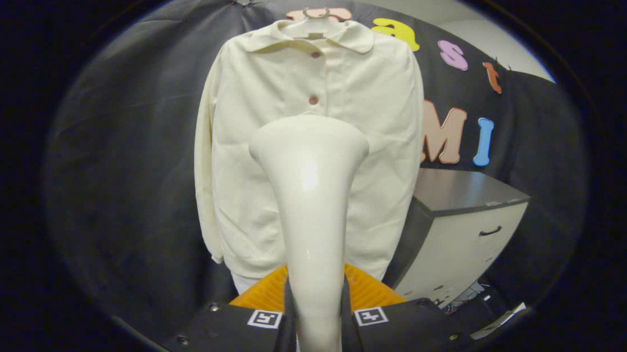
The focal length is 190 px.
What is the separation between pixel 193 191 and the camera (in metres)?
0.423

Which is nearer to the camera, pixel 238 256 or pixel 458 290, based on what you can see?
pixel 238 256

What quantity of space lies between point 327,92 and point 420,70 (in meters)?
0.622

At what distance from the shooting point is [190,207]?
417 mm

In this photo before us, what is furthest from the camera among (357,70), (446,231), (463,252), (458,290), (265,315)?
(458,290)

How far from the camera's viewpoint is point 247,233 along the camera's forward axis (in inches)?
11.94

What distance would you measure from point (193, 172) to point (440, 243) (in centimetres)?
62.1

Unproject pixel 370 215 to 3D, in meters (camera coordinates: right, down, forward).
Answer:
(0.096, 0.076, 0.297)

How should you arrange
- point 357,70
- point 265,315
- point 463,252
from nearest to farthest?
point 265,315 < point 357,70 < point 463,252

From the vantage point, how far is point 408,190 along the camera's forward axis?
29.2 centimetres

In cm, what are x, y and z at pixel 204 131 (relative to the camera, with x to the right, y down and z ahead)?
(-19.8, -9.6, 28.7)

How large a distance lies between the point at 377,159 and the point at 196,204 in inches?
18.10

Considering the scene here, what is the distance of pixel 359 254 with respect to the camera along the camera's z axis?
0.303 meters

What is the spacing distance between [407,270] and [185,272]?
1.947ft

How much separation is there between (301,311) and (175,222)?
464 mm

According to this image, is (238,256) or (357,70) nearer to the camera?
(357,70)

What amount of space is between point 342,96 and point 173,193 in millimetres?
464

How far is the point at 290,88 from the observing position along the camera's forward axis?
261 millimetres

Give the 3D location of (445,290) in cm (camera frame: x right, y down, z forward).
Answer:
(45.8, 44.6, 39.0)

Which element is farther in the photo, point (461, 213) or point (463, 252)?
point (463, 252)

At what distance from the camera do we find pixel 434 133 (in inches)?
25.09

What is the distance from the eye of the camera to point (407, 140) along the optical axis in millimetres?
274

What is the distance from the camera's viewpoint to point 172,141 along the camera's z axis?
0.372 metres
